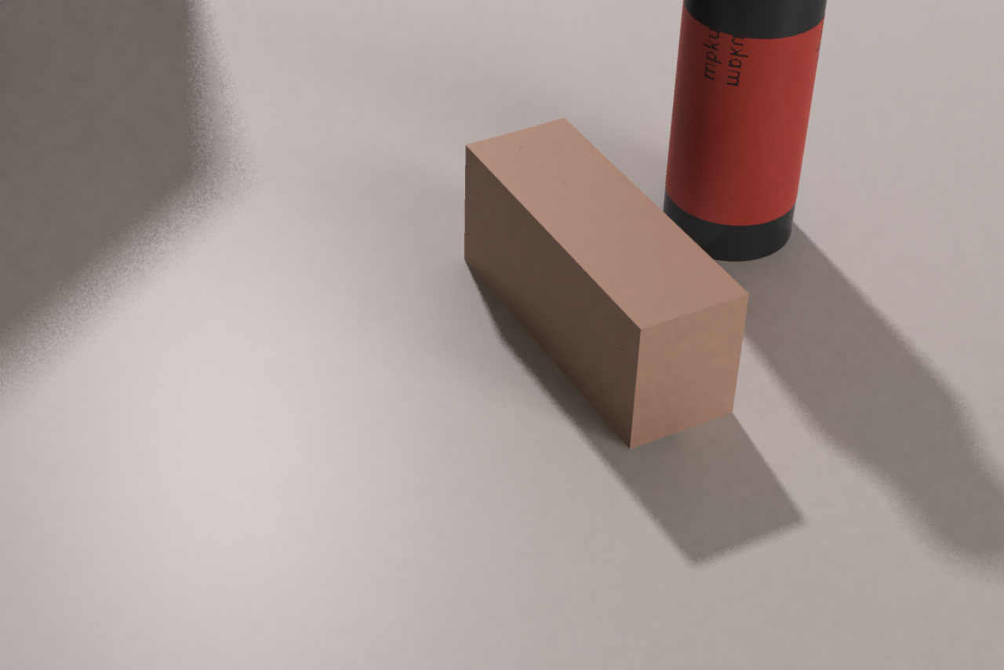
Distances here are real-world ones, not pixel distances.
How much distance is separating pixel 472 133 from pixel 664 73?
8.9 centimetres

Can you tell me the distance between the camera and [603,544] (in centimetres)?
49.3

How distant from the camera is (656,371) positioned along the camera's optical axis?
1.670ft

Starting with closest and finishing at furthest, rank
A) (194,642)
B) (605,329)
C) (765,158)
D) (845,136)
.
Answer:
(194,642) → (605,329) → (765,158) → (845,136)

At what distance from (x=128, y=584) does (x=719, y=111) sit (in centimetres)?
23.7

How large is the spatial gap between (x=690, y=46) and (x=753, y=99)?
0.086ft

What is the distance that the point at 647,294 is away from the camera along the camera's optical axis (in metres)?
0.508

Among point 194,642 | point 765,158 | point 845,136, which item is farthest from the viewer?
point 845,136

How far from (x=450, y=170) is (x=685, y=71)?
0.352 feet

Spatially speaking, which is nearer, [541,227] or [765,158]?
[541,227]

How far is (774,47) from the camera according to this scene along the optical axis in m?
0.547

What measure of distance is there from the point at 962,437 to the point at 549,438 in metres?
0.125

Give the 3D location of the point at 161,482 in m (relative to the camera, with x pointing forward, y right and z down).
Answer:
(0.508, -0.098, 0.042)

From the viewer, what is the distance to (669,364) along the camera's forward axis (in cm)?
51.0

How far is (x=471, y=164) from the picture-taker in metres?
0.568

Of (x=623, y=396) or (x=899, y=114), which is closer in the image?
(x=623, y=396)

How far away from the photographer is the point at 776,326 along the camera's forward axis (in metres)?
0.571

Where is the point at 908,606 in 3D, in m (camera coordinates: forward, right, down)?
(0.477, 0.110, 0.073)

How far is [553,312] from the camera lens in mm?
544

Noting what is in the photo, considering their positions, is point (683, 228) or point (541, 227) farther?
point (683, 228)

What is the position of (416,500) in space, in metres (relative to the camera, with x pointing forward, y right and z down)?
(0.505, -0.025, 0.048)

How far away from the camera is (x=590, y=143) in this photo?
0.569 metres

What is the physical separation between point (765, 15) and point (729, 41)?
15mm
